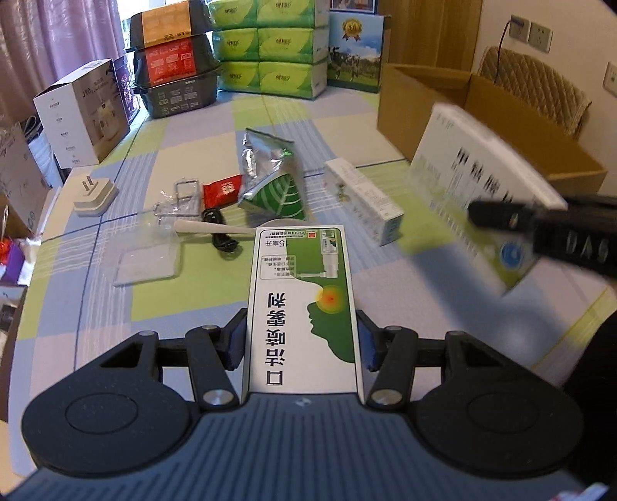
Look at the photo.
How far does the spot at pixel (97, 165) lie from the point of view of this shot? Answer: approximately 445 millimeters
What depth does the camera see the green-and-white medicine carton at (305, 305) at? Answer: approximately 138 millimeters
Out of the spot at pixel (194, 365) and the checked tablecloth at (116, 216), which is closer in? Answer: the spot at pixel (194, 365)
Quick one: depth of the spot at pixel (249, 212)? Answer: approximately 348 millimeters
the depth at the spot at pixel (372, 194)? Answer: approximately 308 millimeters
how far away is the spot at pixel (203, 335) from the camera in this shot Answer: approximately 92 millimeters
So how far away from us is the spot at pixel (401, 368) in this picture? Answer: approximately 72 millimeters
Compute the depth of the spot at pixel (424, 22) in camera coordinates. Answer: approximately 646 millimeters
